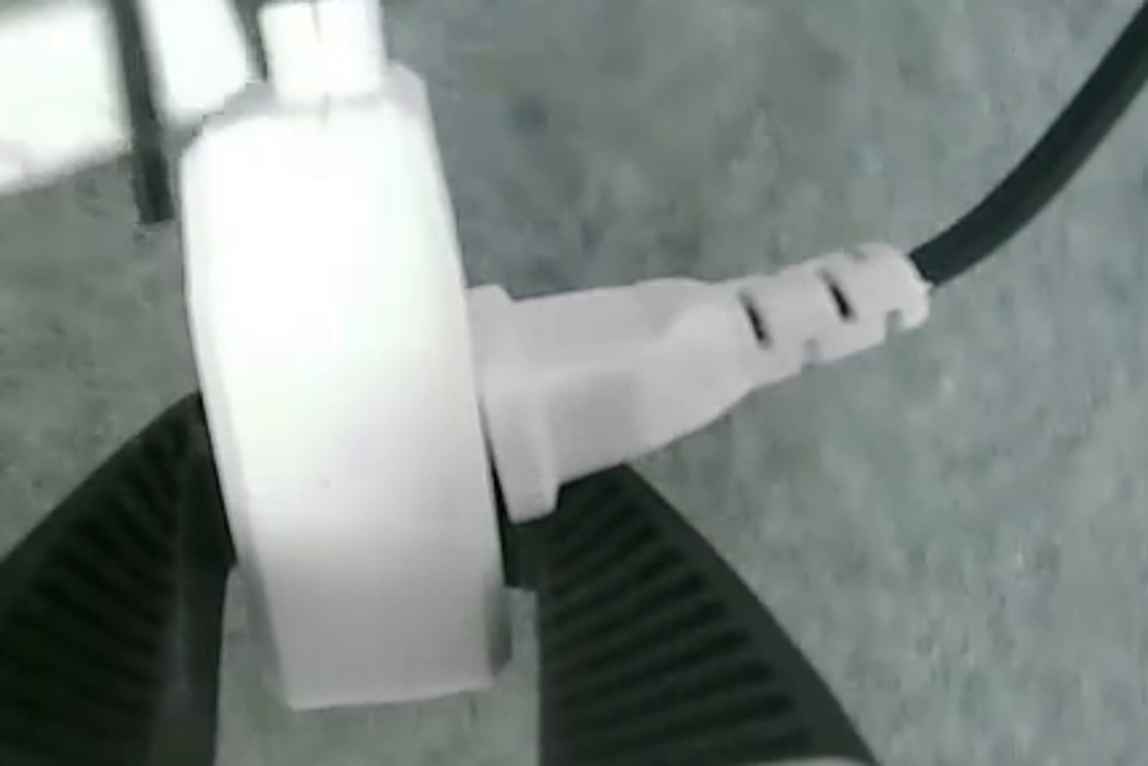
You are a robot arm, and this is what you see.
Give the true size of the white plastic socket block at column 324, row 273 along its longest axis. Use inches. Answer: 2.6 in
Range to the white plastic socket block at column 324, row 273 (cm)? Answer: 10.7 cm
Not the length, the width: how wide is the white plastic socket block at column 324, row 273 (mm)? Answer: 25 mm
